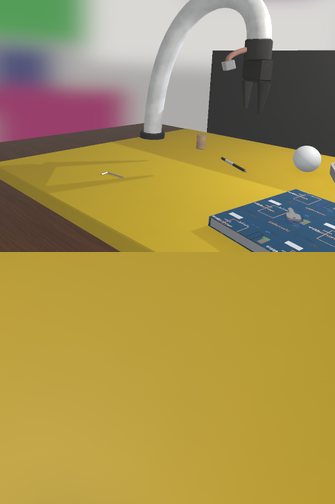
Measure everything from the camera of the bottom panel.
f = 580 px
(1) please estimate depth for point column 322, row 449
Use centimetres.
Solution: 27.2 centimeters
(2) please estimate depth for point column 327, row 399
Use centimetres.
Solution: 26.2 centimeters
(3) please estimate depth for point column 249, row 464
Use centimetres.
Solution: 27.8 centimeters
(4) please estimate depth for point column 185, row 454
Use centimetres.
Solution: 27.8 centimeters
